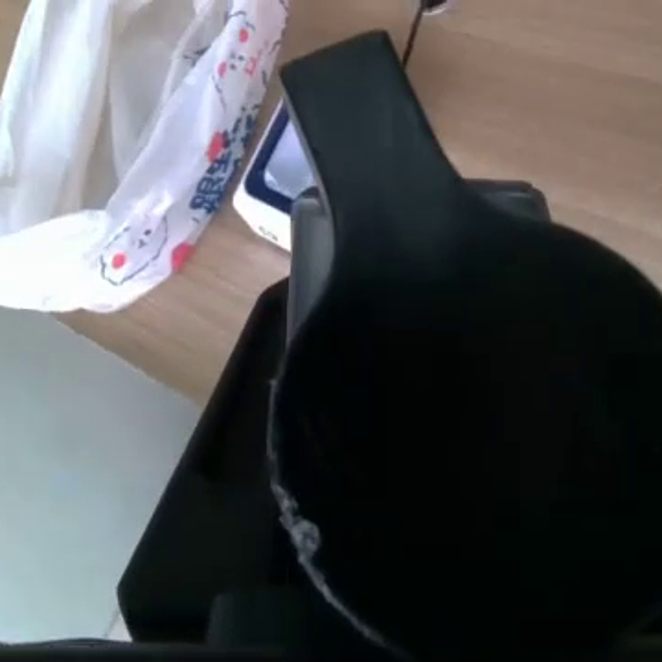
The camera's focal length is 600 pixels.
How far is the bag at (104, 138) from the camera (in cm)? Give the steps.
True span ~ 20.6 cm
Endpoints: (1, 101), (226, 182)
Span in the image = sqrt((226 - 1)**2 + (182 - 101)**2) = 239 px
Distance = focal length * true span / span in the image = 600 * 20.6 / 239 = 51.7 cm
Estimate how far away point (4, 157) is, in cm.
51.5
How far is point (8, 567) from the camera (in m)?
1.351
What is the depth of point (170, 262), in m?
0.499
